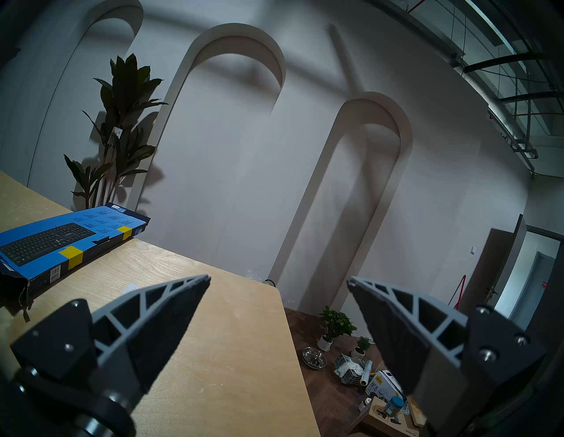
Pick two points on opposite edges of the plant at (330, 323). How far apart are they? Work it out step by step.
Physical size ≈ 26.5 cm
Edges: (319, 313), (343, 334)
Size in the image = sqrt((343 - 319)^2 + (334 - 313)^2) = 32 px
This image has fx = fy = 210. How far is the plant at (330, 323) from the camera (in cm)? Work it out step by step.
Distance = focal length * physical size / size in the image = 210 * 26.5 / 32 = 173.9 cm
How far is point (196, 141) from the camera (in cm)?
177.4
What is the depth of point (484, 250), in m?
2.51
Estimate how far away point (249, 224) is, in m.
1.76
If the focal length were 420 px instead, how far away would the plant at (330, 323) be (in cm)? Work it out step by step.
Distance = focal length * physical size / size in the image = 420 * 26.5 / 32 = 347.8 cm
